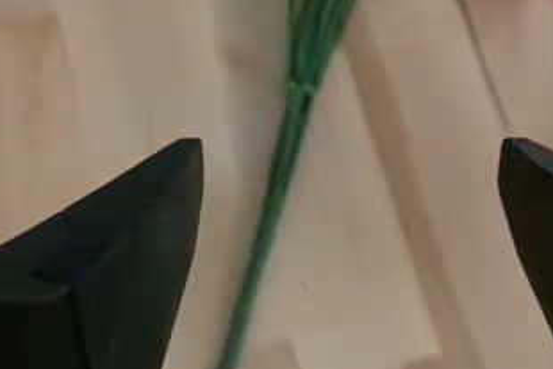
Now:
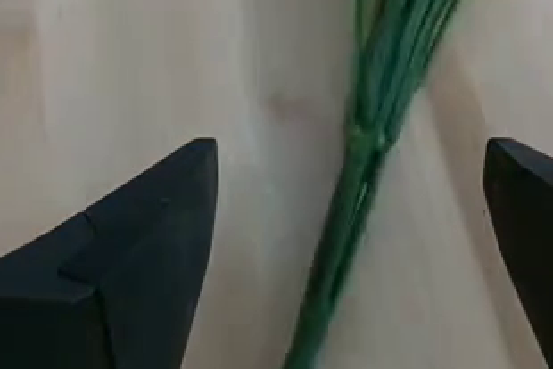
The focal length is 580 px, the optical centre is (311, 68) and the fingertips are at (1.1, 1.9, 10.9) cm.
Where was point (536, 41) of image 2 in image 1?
[422, 6]
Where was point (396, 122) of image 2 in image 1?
[319, 73]
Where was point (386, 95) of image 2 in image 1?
[312, 57]
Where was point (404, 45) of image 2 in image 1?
[322, 21]
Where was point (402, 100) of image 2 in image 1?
[323, 57]
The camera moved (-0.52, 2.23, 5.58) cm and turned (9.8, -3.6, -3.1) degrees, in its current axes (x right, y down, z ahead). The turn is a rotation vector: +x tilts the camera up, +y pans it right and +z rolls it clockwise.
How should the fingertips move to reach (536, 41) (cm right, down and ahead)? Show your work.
Same point in image 1: (422, 6)
Lens distortion: small
Without the rotation = (422, 6) rotated by (-9.8, 3.6, 3.1) degrees = (461, 112)
Disparity in x = 461 - 536 = -75 px
Pixels from centre = 461 - 311 = 150 px
Depth = (focal length × move right - pixels from centre × move ahead) / disparity = (580 × (-0.52) - 150 × 5.58) / (-75) = (-301.6 - 837) / (-75) = -1138.6 / (-75) = 15.2 cm
Right of the camera = (x - centre x) × depth / focal length = (536 - 311) × 15.2 / 580 = 5.9 cm
Down from the camera = (y - centre y) × depth / focal length = (41 - 68) × 15.2 / 580 = -0.7 cm
Offset = (right, down, depth) - fingertips = (5.9, -0.7, 15.2) - (1.1, 1.9, 10.9) = (4.8, -2.6, 4.3) cm
Would the fingertips close on that exact spot? no
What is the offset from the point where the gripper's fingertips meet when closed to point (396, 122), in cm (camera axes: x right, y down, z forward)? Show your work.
Same point in image 1: (319, 73)
Lens distortion: small
Without the rotation = (319, 73) rotated by (-9.8, 3.6, 3.1) degrees = (353, 175)
Disparity in y = 175 - 122 = 53 px
Pixels from centre = 175 - 68 = 107 px
Depth = (focal length × move down - pixels from centre × move ahead) / disparity = (580 × 2.23 - 107 × 5.58) / 53 = (1293.4 - 597.06) / 53 = 696.34 / 53 = 13.1 cm
Right of the camera = (x - centre x) × depth / focal length = (396 - 311) × 13.1 / 580 = 1.9 cm
Down from the camera = (y - centre y) × depth / focal length = (122 - 68) × 13.1 / 580 = 1.2 cm
Offset = (right, down, depth) - fingertips = (1.9, 1.2, 13.1) - (1.1, 1.9, 10.9) = (0.8, -0.7, 2.2) cm
Would the fingertips close on that exact spot? no
